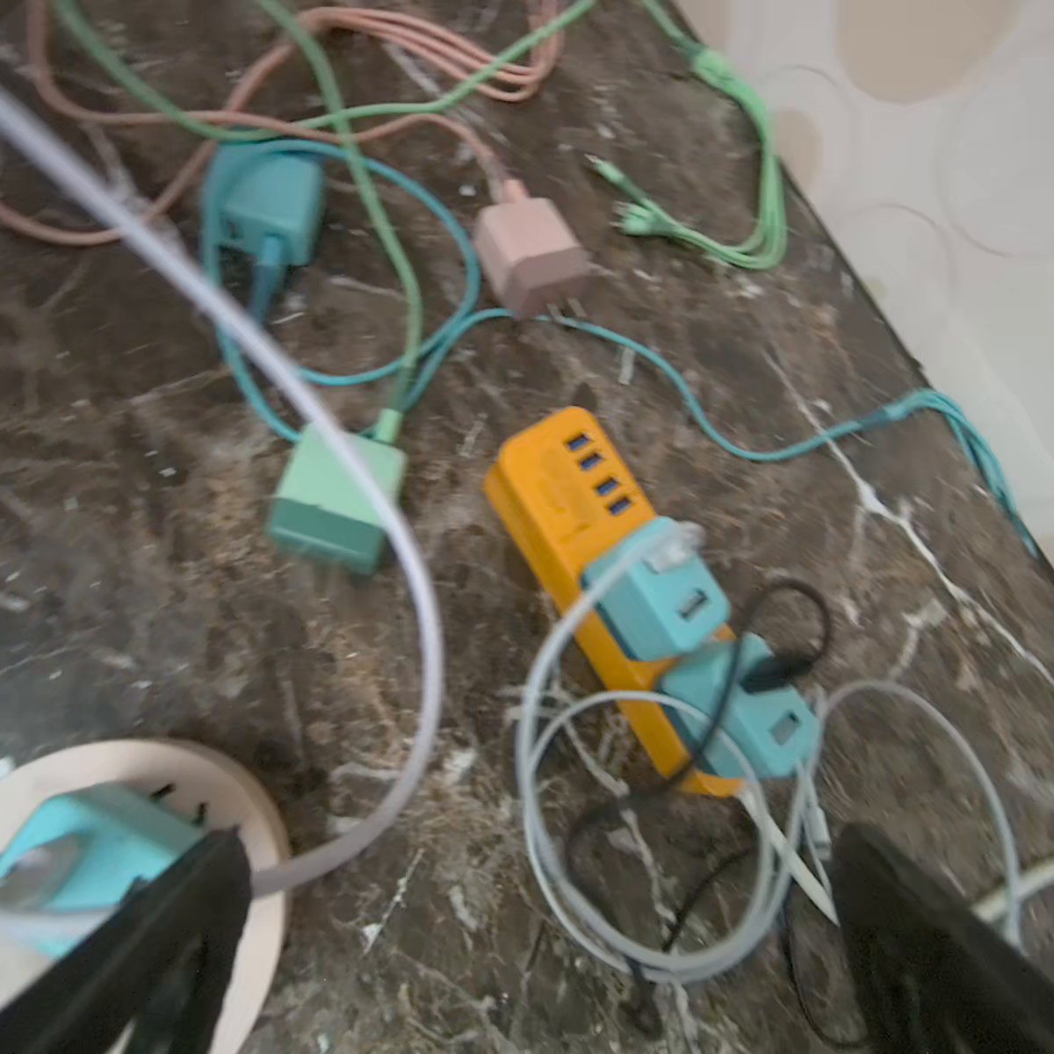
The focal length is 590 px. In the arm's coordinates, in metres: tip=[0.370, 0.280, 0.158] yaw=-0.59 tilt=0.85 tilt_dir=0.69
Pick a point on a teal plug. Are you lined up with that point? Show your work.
Teal plug: at (667, 605)
Going straight down, the gripper lands at: (416, 792)
Offset right in the picture ≈ 0.067 m
Offset up in the picture ≈ 0.056 m
Picture right, in the arm's axes = (cos(yaw), sin(yaw)) = (cos(-0.59), sin(-0.59)) = (0.831, -0.556)
Picture up, in the arm's axes = (-sin(yaw), cos(yaw)) = (0.556, 0.831)
Move = offset right × picture right + offset up × picture up = 0.067 × (0.831, -0.556) + 0.056 × (0.556, 0.831) = (0.087, 0.009) m
Target = tip + move = (0.370, 0.280) + (0.087, 0.009) = (0.457, 0.289) m
Distance to move = √(0.087² + 0.009²) = 0.087 m
Lined up (within 0.02 m)? 0.087 ≥ 0.02, so no
